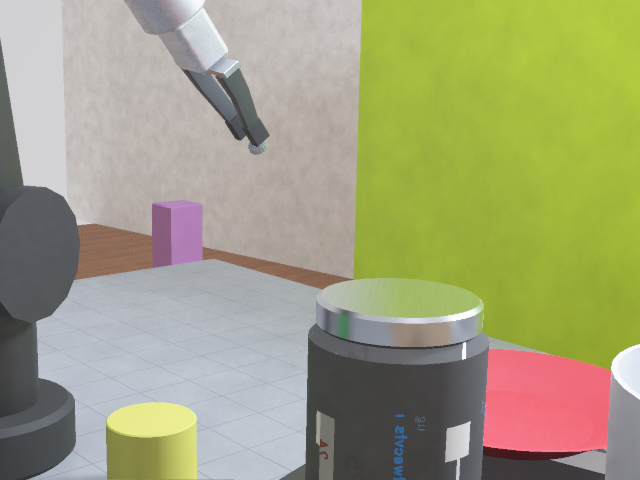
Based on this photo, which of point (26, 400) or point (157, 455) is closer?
point (157, 455)

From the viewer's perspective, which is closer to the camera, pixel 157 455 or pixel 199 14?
pixel 157 455

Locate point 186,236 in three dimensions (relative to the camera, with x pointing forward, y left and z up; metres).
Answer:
(2.532, 0.376, 0.010)

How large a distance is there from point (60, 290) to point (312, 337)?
195mm

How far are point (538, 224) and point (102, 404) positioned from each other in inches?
25.09

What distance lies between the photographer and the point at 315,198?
409.4 cm

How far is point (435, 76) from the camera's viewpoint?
1201 millimetres

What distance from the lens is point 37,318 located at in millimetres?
534

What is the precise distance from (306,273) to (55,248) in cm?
355.8

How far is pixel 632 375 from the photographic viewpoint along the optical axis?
50.2cm

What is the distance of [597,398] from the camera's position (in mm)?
659

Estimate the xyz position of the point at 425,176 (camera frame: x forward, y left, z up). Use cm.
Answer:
(123.4, -14.5, 8.7)

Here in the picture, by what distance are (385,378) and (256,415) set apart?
0.258 meters

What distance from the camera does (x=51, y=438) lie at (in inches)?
21.35

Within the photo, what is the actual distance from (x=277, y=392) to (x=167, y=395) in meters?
0.083

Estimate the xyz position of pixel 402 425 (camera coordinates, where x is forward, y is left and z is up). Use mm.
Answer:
(407, -37, -84)

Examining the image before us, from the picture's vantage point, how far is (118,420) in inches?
20.24

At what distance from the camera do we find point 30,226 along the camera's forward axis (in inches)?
20.48

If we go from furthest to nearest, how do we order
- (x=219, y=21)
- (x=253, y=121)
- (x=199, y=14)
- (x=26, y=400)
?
1. (x=219, y=21)
2. (x=253, y=121)
3. (x=199, y=14)
4. (x=26, y=400)

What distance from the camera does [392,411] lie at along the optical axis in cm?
40.6

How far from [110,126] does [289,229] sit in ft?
4.690

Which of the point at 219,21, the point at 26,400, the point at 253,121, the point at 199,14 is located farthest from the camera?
the point at 219,21

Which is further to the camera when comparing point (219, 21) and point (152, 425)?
point (219, 21)
